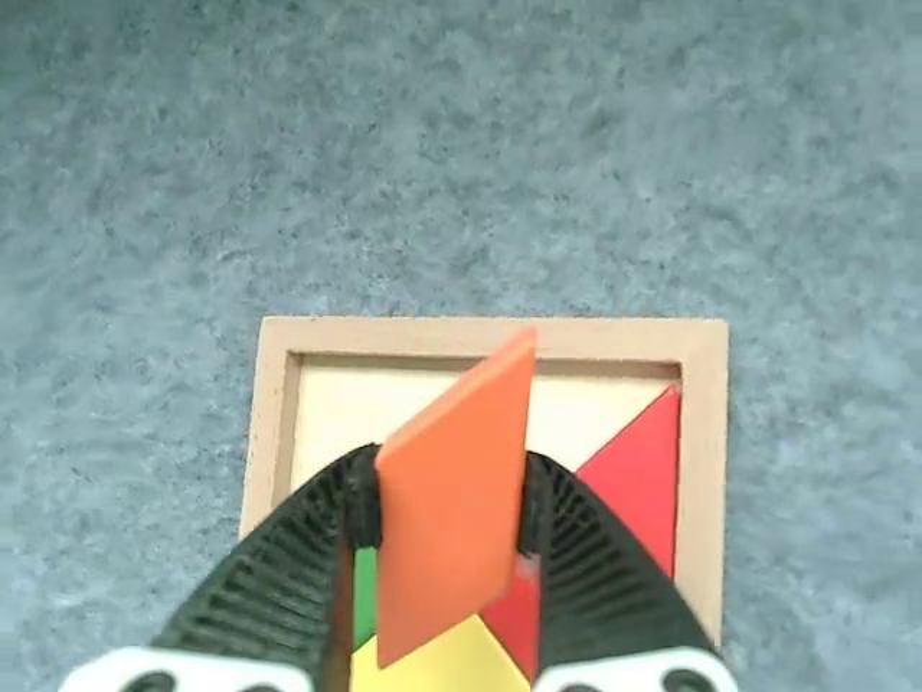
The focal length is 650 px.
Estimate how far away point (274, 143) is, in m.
0.197
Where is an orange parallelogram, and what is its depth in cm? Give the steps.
Location: (454, 505)
Opposite edges: (378, 490), (521, 502)
Size in the image = √((521 − 378)² + (502 − 490)²) = 144 px
Physical size ≈ 2.5 cm
Depth = focal length × physical size ÷ size in the image = 650 × 2.5 ÷ 144 = 11.3 cm
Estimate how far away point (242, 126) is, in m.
0.201
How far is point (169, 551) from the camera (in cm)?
18.8
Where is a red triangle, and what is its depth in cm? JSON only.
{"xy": [637, 467], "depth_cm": 14.4}
